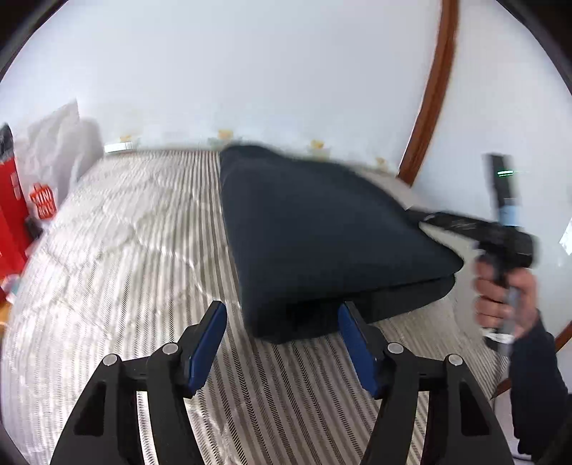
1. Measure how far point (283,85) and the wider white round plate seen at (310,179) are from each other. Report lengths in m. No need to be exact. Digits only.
no wider white round plate in this image
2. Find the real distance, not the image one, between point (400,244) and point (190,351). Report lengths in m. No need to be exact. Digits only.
0.20
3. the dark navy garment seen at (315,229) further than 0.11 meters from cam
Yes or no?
yes
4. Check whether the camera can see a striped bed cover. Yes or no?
yes
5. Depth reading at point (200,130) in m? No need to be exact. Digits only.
0.45
